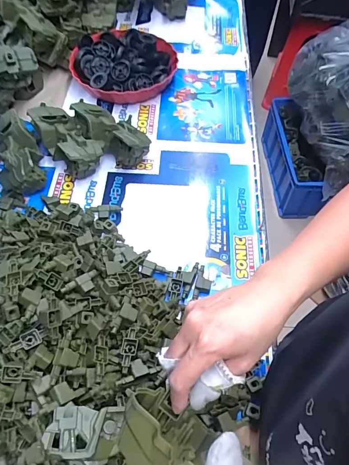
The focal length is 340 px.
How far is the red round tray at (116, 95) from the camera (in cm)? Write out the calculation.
Edge pixels: (68, 66), (177, 66)
Actual span: about 25.6 cm
Span in pixels = 177 - 68 = 109 px
Depth = focal length * actual span / span in pixels = 340 * 25.6 / 109 = 79.9 cm
